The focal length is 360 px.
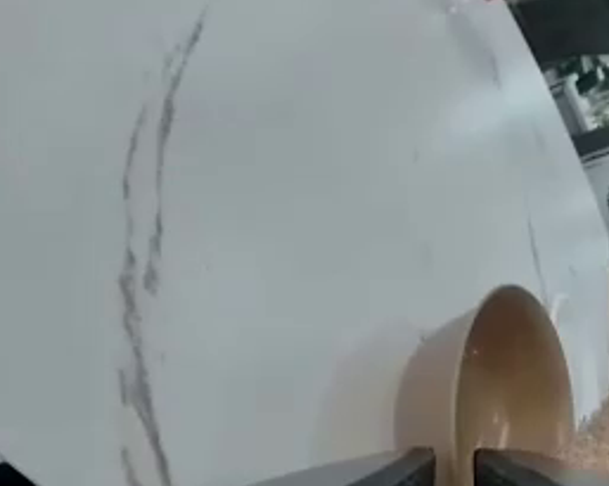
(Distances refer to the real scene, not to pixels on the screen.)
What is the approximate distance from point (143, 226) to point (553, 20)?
1.762 metres

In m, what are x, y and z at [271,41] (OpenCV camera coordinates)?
(-0.019, -0.089, 0.158)

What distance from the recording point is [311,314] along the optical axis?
0.440 ft

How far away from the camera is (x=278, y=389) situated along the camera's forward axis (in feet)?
0.387

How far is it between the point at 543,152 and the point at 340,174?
1.161ft

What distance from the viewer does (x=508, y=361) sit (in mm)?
146

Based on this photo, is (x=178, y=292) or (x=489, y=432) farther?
(x=489, y=432)

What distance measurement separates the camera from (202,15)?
0.461 feet

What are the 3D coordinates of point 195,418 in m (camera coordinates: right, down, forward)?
(-0.034, 0.049, 0.102)

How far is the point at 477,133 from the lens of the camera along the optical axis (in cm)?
26.0

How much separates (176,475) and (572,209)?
1.690 ft

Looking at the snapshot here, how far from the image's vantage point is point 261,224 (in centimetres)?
13.4

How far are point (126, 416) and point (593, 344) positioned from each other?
0.466 meters

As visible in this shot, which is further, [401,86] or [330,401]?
[401,86]

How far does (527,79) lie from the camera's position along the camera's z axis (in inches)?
16.23

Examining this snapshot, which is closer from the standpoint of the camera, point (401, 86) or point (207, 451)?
point (207, 451)

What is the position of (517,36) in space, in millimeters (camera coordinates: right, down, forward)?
(298, -333, 447)

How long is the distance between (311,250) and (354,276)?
0.022 m

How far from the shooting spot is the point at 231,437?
0.105 meters

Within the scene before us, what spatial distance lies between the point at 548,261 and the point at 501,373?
0.210m

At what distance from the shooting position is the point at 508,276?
232 mm

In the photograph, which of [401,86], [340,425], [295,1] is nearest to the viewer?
[340,425]

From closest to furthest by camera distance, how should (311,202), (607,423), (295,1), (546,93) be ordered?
(607,423) → (311,202) → (295,1) → (546,93)
